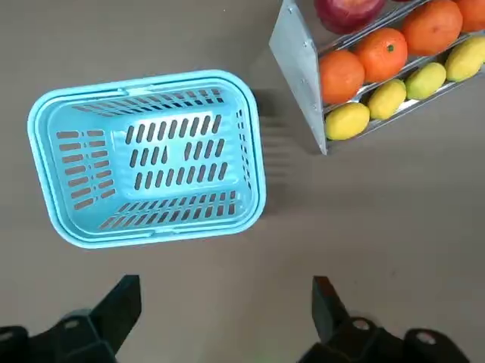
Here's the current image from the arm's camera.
how should u move the fingers to reach the basket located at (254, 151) (side, height, depth)
right by 18 millimetres; up by 65 millimetres; forward by 270 millimetres
